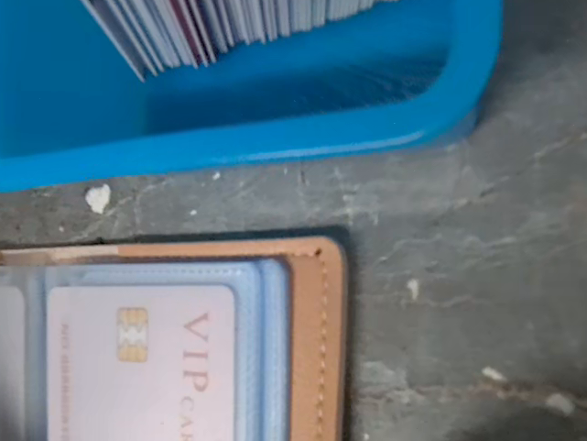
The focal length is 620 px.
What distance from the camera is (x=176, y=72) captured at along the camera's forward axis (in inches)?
5.73

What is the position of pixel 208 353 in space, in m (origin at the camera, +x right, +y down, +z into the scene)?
(-0.018, 0.027, 0.127)

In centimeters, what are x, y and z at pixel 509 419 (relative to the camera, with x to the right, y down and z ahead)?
(3.8, 3.3, 10.4)

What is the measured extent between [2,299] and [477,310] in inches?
4.71

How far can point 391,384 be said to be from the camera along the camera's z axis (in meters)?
0.12

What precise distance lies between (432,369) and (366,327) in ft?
0.05

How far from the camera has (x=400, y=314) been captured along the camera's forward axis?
0.12 m

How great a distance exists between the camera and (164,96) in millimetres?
146

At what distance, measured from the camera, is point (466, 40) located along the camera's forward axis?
76 mm

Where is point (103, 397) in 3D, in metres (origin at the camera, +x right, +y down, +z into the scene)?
(-0.045, 0.039, 0.138)

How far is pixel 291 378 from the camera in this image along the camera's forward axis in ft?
0.40

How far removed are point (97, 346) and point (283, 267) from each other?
51 mm

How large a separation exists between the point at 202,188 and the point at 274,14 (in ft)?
0.12

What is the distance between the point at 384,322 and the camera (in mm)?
118

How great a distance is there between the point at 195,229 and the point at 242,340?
30 mm

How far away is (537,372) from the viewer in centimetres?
10.4

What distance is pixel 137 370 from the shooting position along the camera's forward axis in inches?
5.32
